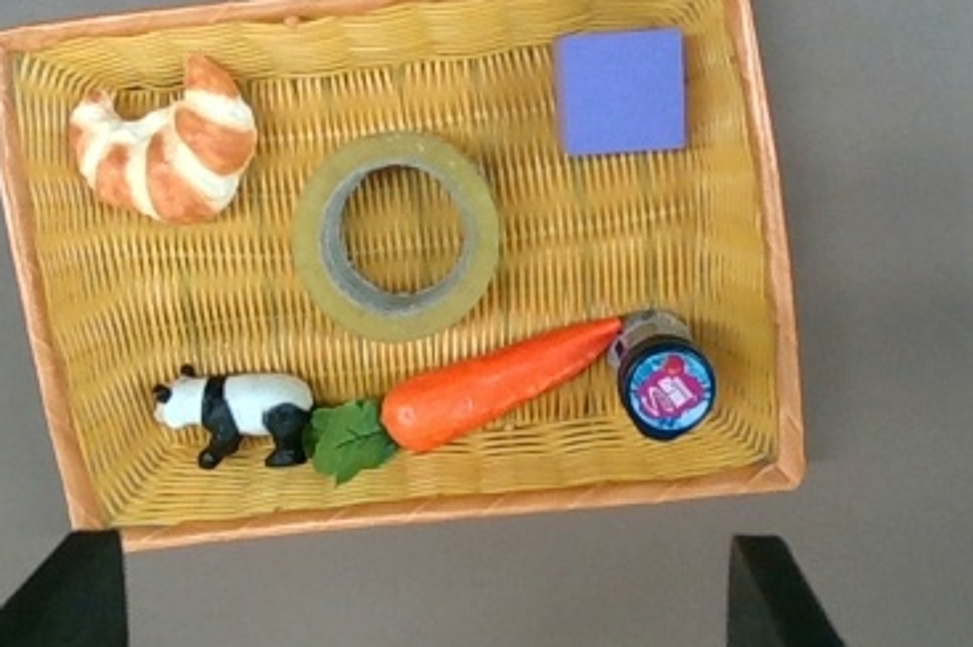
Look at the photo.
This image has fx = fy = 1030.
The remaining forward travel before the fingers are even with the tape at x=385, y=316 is 390 millimeters.
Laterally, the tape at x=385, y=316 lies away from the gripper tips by 47 millimeters to the left.
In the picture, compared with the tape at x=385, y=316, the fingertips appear lower.
